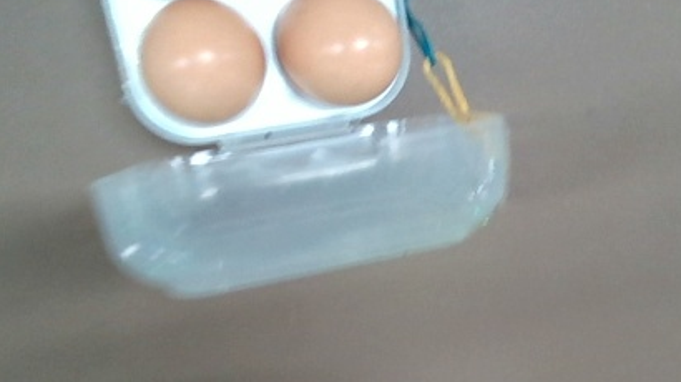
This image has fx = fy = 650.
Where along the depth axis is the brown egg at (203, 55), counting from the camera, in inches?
Roughly 8.1 in from the viewpoint.
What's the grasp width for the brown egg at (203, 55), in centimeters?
Somewhere near 4.0 cm.
